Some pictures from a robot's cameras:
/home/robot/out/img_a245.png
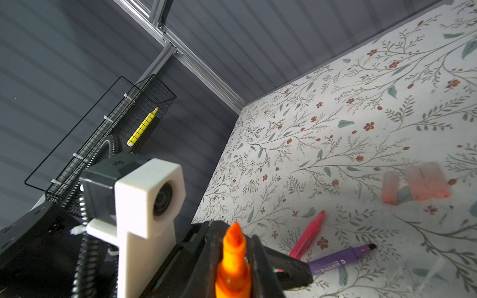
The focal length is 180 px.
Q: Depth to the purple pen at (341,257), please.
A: Approximately 244 millimeters
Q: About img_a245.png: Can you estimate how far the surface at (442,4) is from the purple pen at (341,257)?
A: Approximately 469 millimeters
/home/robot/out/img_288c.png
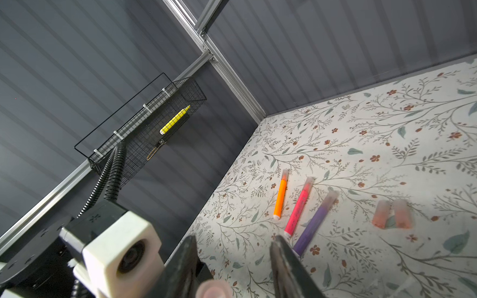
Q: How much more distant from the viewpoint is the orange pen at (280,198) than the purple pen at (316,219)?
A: Approximately 99 millimeters
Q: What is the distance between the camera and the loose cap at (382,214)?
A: Approximately 278 millimeters
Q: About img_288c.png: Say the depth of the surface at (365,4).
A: Approximately 417 millimeters
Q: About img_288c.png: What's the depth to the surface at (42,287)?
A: Approximately 141 millimeters
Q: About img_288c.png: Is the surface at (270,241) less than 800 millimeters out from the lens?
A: Yes
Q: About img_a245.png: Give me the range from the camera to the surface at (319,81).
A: Approximately 489 millimeters
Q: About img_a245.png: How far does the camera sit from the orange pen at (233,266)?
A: Approximately 70 millimeters
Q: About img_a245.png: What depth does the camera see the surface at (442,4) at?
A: Approximately 341 millimeters
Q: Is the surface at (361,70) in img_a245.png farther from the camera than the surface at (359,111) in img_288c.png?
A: No
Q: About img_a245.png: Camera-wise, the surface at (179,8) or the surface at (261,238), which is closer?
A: The surface at (261,238)
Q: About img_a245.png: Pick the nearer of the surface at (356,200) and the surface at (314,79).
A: The surface at (356,200)
